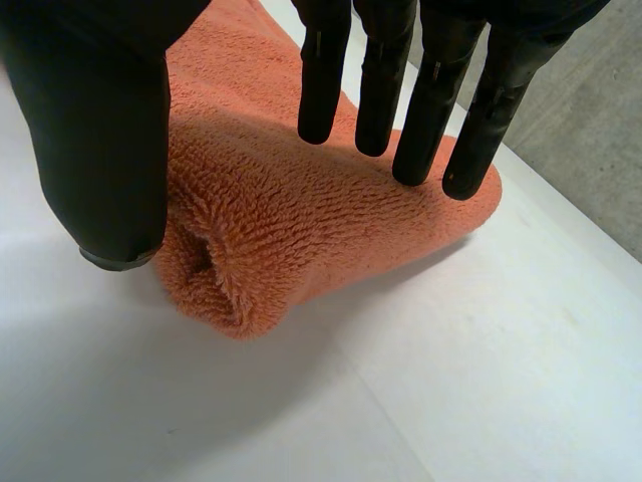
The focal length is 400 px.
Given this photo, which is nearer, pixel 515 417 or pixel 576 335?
pixel 515 417

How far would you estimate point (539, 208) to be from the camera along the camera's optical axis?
42.9 cm

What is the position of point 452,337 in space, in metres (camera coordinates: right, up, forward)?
(0.064, -0.047, 0.187)

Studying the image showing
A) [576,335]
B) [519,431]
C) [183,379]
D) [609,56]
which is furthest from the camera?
[609,56]

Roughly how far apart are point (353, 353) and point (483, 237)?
178mm

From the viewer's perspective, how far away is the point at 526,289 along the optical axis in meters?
0.262

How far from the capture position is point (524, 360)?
0.664 feet

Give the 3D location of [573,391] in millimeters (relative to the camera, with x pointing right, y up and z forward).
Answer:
(135, -81, 206)

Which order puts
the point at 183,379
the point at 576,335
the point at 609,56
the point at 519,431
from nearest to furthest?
1. the point at 183,379
2. the point at 519,431
3. the point at 576,335
4. the point at 609,56

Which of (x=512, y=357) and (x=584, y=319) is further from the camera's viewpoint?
(x=584, y=319)

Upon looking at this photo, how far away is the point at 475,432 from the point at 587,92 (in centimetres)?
55.0

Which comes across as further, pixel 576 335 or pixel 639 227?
pixel 639 227

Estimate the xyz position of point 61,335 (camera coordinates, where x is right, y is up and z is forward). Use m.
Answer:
(-0.072, -0.028, 0.111)

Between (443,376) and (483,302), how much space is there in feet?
0.238

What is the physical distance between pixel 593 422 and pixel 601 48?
0.516m

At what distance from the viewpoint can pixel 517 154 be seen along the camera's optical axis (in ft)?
1.953

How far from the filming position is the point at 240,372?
0.408 feet

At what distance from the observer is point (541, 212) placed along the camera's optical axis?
42.0 centimetres

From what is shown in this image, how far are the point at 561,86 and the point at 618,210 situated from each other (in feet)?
0.609

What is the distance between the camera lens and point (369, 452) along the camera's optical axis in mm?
125

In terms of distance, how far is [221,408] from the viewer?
4.51 inches

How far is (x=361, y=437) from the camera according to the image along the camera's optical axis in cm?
12.7

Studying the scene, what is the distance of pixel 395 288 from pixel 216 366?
98mm
